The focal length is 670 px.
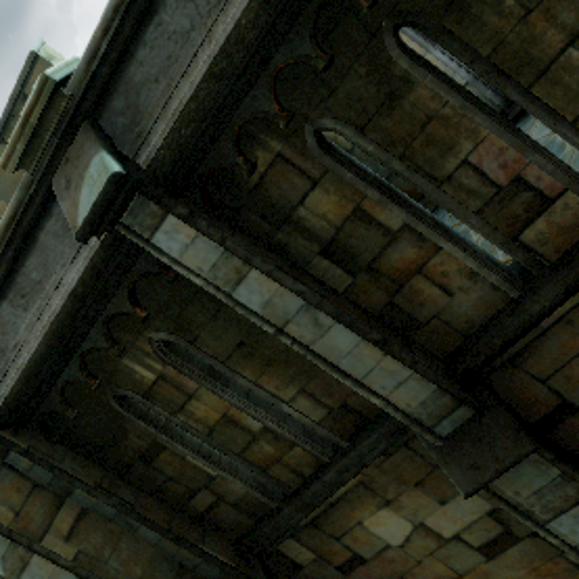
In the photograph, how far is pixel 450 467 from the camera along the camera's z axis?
7044mm

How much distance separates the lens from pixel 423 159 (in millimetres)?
6310

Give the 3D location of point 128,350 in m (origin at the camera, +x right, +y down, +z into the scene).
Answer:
(-1.81, 0.68, 7.25)

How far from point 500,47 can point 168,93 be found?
8.65 ft

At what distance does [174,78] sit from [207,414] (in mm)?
3705

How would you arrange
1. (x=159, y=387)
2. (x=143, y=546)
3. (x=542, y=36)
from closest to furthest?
(x=542, y=36), (x=159, y=387), (x=143, y=546)

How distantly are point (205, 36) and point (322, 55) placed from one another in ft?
3.16

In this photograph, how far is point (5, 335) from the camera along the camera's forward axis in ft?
23.2

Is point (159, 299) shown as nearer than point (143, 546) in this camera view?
Yes

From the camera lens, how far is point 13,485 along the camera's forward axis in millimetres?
7443

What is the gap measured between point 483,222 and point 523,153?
0.63 meters

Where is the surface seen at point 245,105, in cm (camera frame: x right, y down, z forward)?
(-43, -157, 602)

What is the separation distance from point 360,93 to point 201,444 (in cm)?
433

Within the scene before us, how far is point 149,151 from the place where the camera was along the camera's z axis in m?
5.96

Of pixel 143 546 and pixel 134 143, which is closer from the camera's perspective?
pixel 134 143

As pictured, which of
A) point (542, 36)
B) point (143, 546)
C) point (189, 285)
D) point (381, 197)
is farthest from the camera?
point (143, 546)

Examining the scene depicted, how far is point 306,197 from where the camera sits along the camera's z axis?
21.2ft

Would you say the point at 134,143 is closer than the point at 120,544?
Yes

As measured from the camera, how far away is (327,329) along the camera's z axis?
6.58 metres

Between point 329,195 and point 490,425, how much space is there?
2.70 meters

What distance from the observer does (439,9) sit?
5790mm

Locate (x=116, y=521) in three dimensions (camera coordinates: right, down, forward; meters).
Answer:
(-2.17, 2.91, 7.88)

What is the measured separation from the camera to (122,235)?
6279 mm
